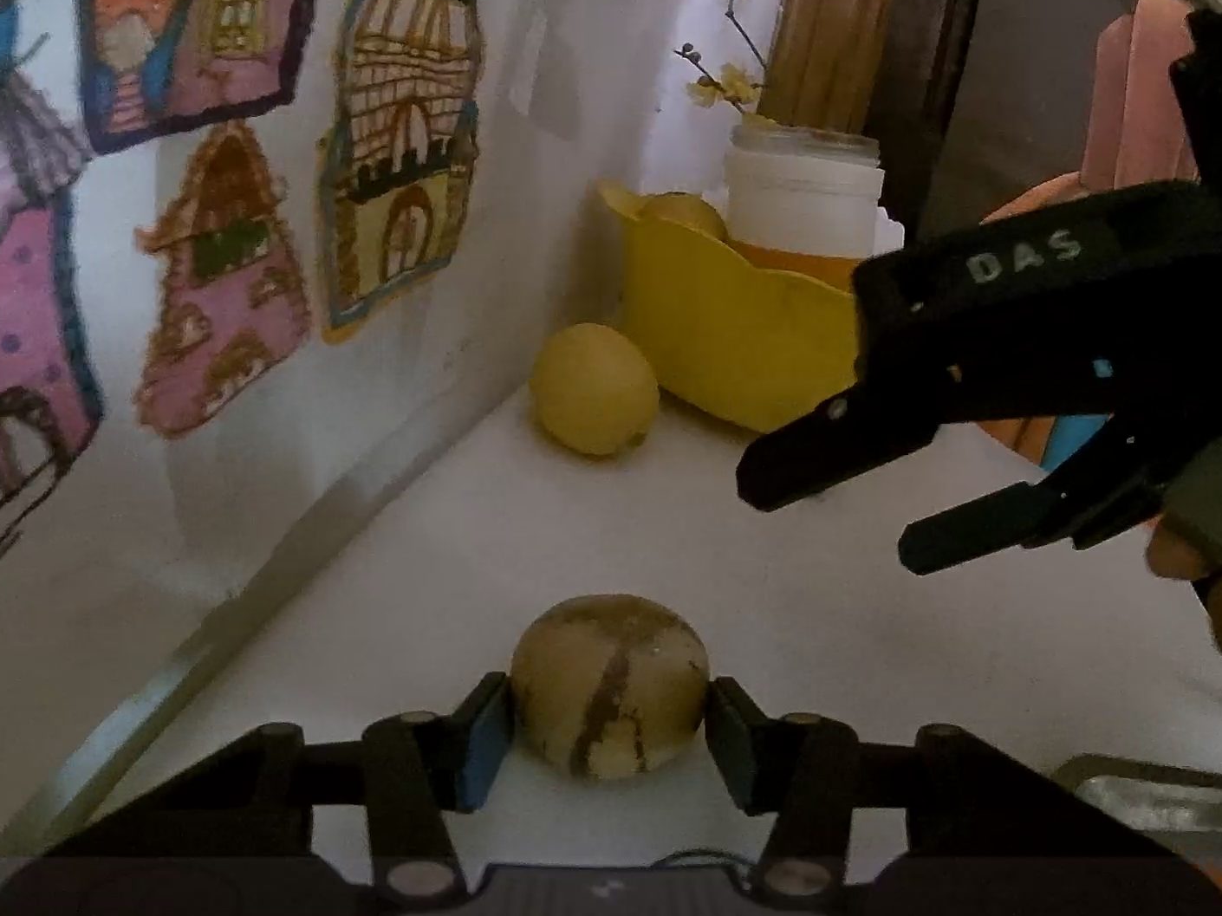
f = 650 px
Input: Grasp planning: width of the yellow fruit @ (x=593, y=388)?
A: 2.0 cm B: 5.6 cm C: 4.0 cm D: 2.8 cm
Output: B
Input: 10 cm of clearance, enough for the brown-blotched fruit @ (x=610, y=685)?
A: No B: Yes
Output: B
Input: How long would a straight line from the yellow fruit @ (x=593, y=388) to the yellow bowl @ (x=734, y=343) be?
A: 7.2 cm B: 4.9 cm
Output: A
